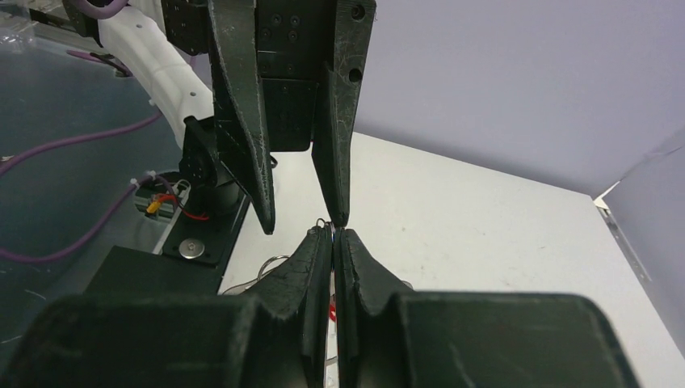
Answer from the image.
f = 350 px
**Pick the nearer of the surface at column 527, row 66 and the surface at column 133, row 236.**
The surface at column 133, row 236.

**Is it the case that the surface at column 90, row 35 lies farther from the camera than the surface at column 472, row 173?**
No.

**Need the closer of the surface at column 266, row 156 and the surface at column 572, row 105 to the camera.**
The surface at column 266, row 156.

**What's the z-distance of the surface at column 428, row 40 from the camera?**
59.1 cm.

